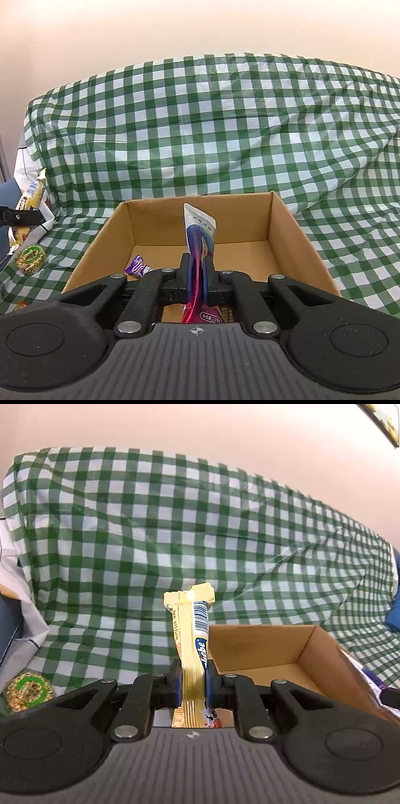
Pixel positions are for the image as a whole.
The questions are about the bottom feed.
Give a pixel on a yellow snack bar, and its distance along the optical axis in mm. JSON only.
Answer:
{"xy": [191, 631], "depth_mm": 147}

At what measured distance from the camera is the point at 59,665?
34.8 cm

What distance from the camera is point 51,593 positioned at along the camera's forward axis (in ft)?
1.453

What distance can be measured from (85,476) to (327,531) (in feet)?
2.580

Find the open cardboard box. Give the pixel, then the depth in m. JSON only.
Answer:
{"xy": [265, 647], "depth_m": 0.419}

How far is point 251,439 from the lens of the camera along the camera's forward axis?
61.8 centimetres

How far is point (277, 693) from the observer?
0.084 metres

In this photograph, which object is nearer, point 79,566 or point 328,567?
point 79,566

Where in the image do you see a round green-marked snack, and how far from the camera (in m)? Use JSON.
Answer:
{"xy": [29, 690], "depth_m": 0.256}

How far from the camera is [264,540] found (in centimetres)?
62.2

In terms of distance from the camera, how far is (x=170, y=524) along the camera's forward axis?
527 mm

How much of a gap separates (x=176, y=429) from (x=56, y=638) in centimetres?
65.5

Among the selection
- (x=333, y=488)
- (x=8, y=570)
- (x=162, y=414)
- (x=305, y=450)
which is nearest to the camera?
(x=8, y=570)

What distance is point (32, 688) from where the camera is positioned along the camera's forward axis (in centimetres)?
26.2

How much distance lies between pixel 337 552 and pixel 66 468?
2.990ft

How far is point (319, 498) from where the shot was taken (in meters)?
0.791

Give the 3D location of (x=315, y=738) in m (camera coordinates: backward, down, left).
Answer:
(-0.052, 0.038, -0.034)

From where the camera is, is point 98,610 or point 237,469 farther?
point 237,469

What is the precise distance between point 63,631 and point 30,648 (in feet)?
0.379

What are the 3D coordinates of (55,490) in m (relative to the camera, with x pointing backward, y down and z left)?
(-0.367, -0.240, 0.300)
